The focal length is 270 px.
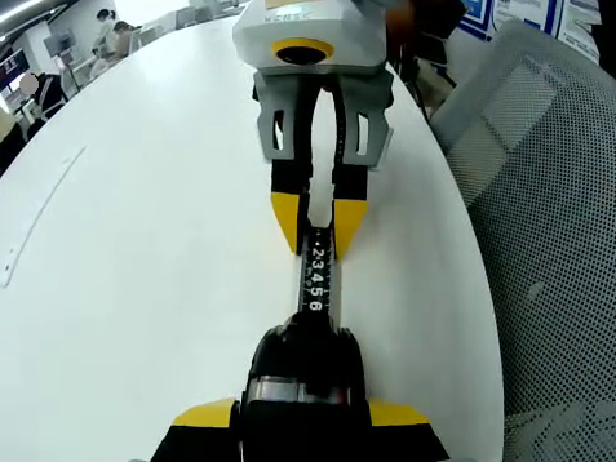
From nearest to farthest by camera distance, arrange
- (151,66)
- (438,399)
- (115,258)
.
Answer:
(438,399)
(115,258)
(151,66)

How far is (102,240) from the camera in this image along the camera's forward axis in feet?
0.781

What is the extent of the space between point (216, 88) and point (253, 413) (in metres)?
0.507

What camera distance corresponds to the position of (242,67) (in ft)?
1.626

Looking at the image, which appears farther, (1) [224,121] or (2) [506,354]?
(1) [224,121]

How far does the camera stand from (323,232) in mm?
209

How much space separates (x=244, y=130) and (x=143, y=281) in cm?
21.6

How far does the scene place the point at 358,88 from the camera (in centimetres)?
14.8

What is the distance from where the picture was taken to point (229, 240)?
0.732 ft

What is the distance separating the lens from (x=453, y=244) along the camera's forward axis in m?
0.209

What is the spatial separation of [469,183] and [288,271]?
221 mm

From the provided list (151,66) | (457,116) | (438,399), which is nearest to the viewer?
(438,399)

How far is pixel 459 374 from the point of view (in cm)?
14.6

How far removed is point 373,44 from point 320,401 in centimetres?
14.3

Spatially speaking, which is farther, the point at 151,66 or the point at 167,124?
the point at 151,66

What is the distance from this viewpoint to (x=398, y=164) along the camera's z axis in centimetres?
27.0

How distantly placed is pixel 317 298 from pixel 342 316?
2.3 cm

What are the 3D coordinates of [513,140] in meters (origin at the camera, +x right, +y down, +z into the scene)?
(0.202, -0.100, 0.207)

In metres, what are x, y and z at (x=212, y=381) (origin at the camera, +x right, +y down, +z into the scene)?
(-0.065, 0.098, 0.155)

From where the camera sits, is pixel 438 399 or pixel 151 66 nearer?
pixel 438 399

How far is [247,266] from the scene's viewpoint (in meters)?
0.207

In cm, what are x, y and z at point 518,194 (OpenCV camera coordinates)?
(19.3, -4.2, 19.8)
